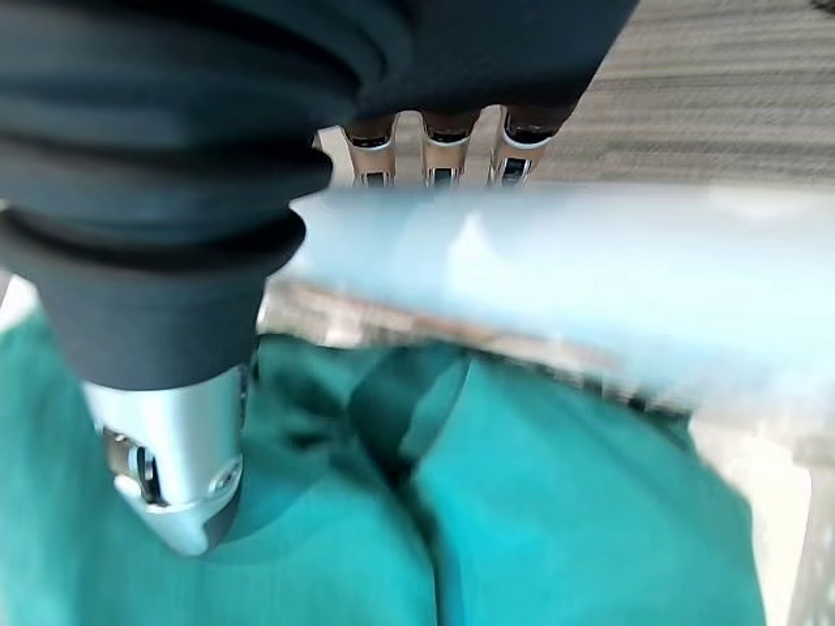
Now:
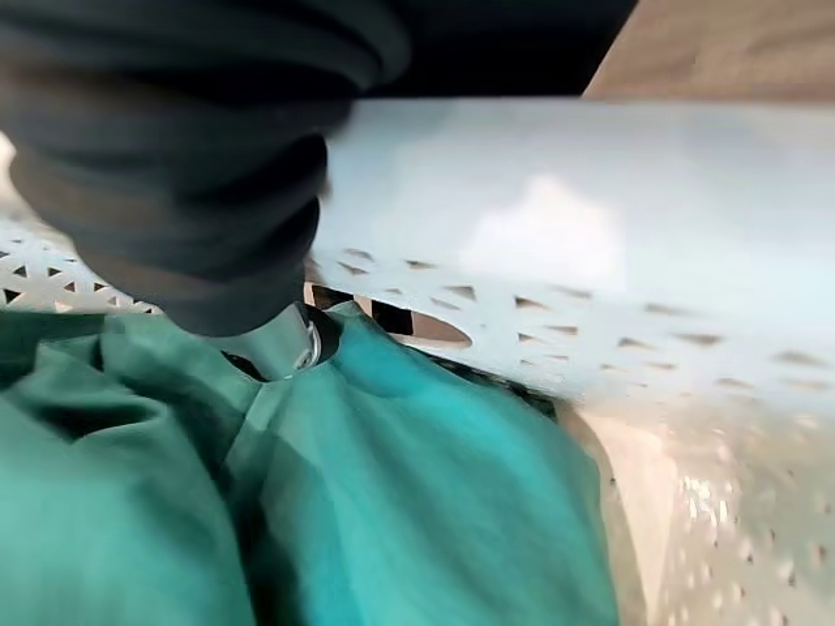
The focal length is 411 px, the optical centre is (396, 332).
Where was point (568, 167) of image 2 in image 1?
out of view
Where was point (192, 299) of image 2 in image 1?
on the gripper
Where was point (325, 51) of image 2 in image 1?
on the gripper
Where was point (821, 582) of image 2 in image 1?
out of view
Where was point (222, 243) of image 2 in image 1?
on the gripper
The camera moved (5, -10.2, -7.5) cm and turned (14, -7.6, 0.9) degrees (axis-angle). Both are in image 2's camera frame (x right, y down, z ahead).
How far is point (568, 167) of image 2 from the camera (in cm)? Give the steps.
Same point in image 1: out of view, so can't triangulate
Depth by eye ~ 5.3 cm
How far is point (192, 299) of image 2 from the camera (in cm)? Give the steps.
Same point in image 1: it moves with the camera, so can't triangulate
Depth by eye ~ 6.6 cm
